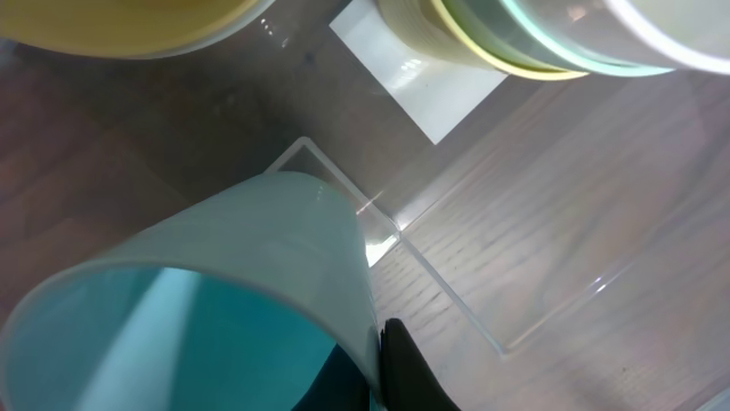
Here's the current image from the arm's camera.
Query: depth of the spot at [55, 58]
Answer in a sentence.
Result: It's roughly 15.0 cm from the lens.
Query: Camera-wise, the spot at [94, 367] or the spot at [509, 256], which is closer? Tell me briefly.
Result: The spot at [94, 367], by the look of it.
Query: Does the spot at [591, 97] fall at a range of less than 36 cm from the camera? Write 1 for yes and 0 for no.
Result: 1
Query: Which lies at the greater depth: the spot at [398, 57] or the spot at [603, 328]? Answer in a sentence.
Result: I'd go with the spot at [603, 328].
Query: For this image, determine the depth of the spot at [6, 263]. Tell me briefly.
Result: Estimated at 17.2 cm.
